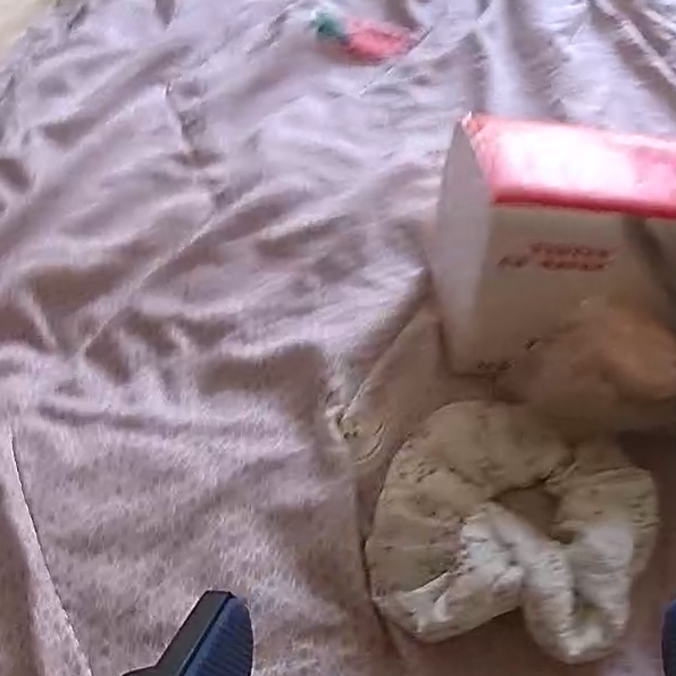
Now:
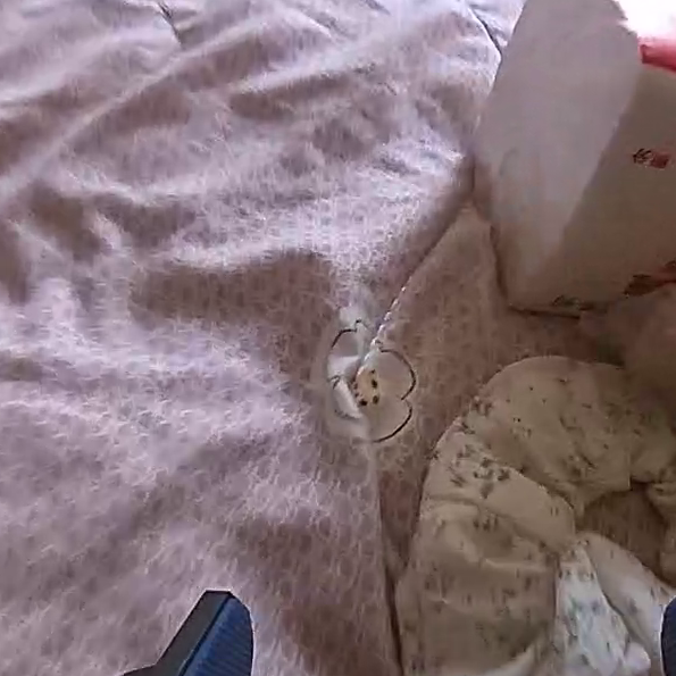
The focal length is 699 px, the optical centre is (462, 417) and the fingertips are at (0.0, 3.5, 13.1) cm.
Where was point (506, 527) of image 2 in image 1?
[431, 501]
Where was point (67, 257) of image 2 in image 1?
[153, 354]
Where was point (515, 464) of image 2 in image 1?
[441, 465]
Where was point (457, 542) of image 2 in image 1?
[400, 510]
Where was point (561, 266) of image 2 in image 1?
[475, 341]
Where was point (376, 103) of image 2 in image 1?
[355, 241]
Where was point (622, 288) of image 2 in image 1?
[521, 351]
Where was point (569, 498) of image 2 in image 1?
[479, 485]
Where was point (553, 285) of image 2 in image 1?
[474, 355]
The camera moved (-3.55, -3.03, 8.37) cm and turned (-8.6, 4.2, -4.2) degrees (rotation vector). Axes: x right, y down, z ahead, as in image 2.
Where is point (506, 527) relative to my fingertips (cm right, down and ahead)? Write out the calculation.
Match in image 1: (431, 501)
Lens distortion: small
Corrected for the turn = (431, 501) rotated by (8.6, -4.2, 4.2) degrees = (377, 392)
Disparity in y = 392 - 527 = -135 px
Pixels from centre = 392 - 417 = -25 px
Depth = (focal length × move down - pixels from centre × move ahead) / disparity = (699 × (-3.03) - (-25) × 8.37) / (-135) = (-2117.97 - (-209.25)) / (-135) = -1908.72 / (-135) = 14.1 cm
Right of the camera = (x - centre x) × depth / focal length = (506 - 462) × 14.1 / 699 = 0.9 cm
Down from the camera = (y - centre y) × depth / focal length = (527 - 417) × 14.1 / 699 = 2.2 cm
From the fingertips = (right, down, depth) - fingertips = (0.9, 2.2, 14.1) - (0.0, 3.5, 13.1) = (0.9, -1.3, 1.0) cm
Between the fingers? maybe
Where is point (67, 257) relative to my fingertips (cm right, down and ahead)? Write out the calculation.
Match in image 1: (153, 354)
Lens distortion: too large to triangulate
Estimated depth ≈ 15.1 cm
Right of the camera ≈ -9.8 cm
Down from the camera ≈ -4.0 cm
From the fingertips = (right, down, depth) - fingertips = (-9.8, -4.0, 15.1) - (0.0, 3.5, 13.1) = (-9.8, -7.5, 2.0) cm
Between the fingers? no
